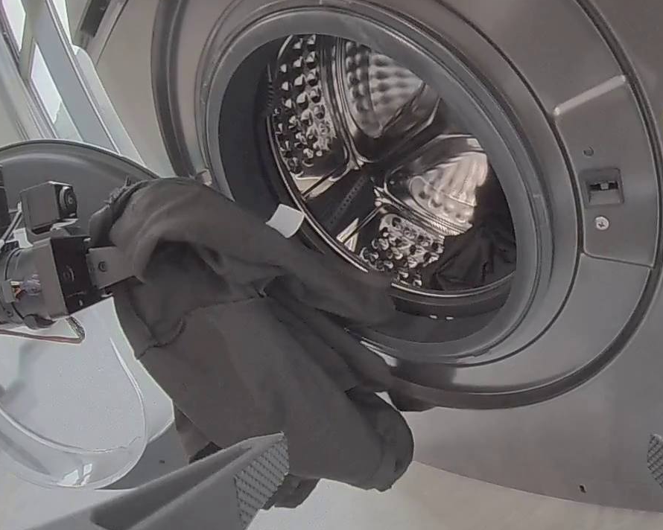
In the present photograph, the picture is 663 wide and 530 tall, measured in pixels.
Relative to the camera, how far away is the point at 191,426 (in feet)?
0.933

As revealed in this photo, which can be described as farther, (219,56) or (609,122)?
(219,56)

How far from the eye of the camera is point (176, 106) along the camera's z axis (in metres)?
0.358

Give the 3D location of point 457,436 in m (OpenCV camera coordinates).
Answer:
(0.138, 0.206, 0.421)

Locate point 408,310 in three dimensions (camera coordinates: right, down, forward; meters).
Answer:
(0.083, 0.050, 0.423)

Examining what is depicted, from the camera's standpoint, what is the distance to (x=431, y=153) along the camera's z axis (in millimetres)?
555

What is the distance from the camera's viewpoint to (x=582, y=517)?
0.364m

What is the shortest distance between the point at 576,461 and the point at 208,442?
1.121 feet

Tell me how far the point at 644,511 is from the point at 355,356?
40.4 centimetres

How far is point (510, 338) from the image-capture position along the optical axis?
0.267m

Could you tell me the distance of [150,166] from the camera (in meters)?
0.464

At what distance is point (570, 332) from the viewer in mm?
225

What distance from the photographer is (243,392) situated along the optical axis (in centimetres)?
27.0

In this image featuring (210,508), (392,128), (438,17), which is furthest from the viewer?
(392,128)

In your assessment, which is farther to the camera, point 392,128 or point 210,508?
point 392,128

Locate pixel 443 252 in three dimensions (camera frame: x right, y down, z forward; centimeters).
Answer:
(15.7, -1.7, 53.4)

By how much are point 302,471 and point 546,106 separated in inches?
11.82

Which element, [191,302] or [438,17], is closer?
[438,17]

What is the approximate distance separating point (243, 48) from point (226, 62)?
2.5cm

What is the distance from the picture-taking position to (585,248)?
185 mm

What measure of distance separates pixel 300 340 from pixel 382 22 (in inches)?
8.72

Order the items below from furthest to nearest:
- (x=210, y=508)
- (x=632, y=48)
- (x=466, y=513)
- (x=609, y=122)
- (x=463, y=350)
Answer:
(x=466, y=513) > (x=463, y=350) > (x=609, y=122) > (x=632, y=48) > (x=210, y=508)

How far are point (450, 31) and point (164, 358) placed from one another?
271 millimetres
